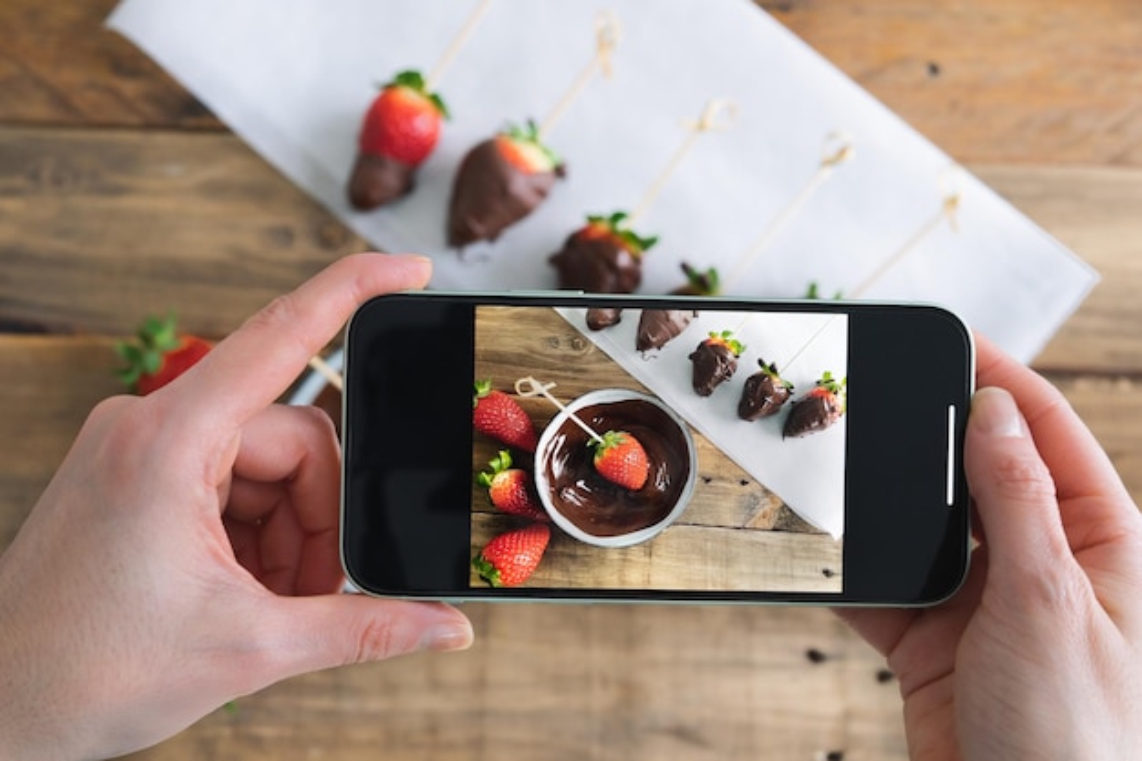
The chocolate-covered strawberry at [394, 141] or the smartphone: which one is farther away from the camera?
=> The chocolate-covered strawberry.
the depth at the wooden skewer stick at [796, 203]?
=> Approximately 0.50 m.
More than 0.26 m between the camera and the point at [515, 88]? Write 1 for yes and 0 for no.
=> 1
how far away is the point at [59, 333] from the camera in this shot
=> Approximately 0.49 m.
